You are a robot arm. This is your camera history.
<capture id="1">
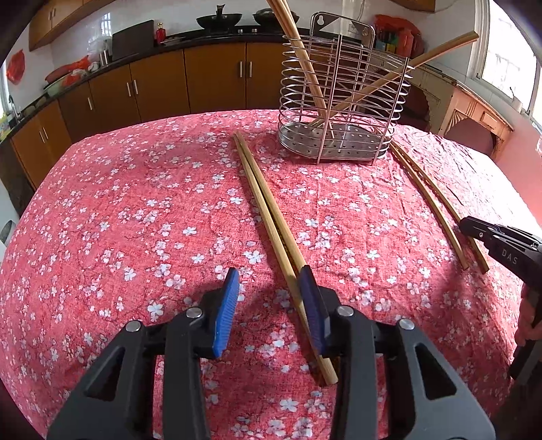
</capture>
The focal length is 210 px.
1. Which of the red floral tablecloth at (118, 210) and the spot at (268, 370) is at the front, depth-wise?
the spot at (268, 370)
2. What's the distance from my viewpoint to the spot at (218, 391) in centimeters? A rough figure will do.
8cm
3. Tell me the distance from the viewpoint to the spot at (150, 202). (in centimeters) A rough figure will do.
17cm
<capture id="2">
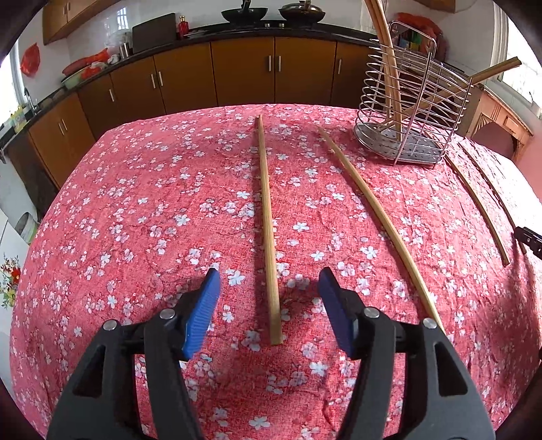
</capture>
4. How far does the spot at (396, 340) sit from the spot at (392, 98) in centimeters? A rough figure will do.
23cm
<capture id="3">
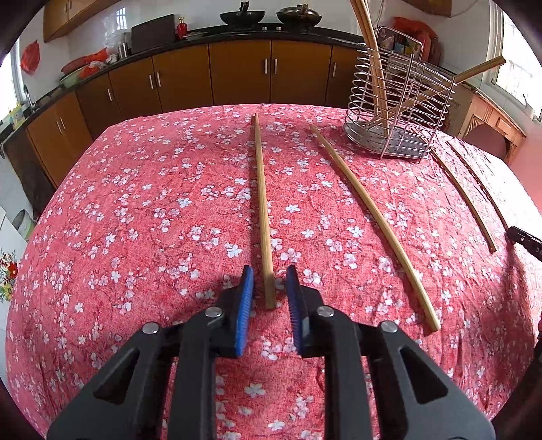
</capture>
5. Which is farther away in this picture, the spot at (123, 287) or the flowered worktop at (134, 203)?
the flowered worktop at (134, 203)
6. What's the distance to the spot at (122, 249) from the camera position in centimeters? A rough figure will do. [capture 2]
14cm
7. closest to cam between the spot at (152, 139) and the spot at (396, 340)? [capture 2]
the spot at (396, 340)
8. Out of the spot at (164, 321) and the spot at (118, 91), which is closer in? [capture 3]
the spot at (164, 321)
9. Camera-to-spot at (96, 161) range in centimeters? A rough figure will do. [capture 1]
22cm
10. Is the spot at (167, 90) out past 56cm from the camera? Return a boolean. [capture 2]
true
